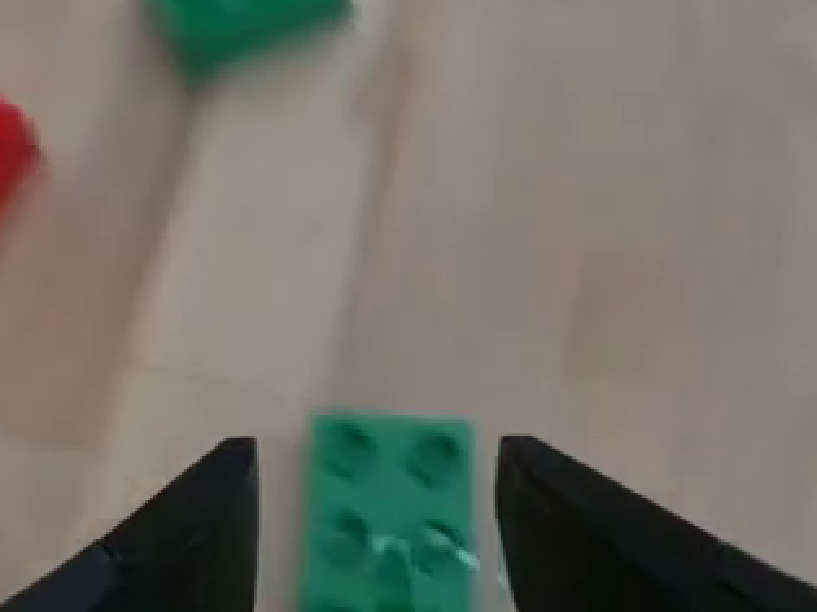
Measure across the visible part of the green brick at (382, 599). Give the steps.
True size ≈ 2.5 cm
Endpoints: (302, 596), (470, 603)
Apparent size = √((470 - 302)² + (603 - 596)²) = 168 px
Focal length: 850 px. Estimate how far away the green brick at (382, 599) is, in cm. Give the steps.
Depth = focal length · true size / apparent size = 850 · 2.5 / 168 = 12.6 cm
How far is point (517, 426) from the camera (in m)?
0.169
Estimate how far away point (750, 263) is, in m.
0.187
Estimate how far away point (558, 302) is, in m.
0.181
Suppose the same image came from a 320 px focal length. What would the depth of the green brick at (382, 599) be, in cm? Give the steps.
Depth = focal length · true size / apparent size = 320 · 2.5 / 168 = 4.8 cm
